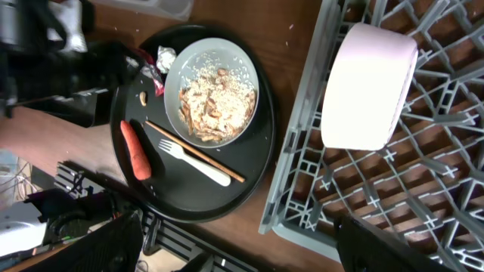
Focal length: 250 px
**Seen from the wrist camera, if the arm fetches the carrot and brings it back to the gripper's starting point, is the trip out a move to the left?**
Yes.

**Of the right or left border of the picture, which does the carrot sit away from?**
Right.

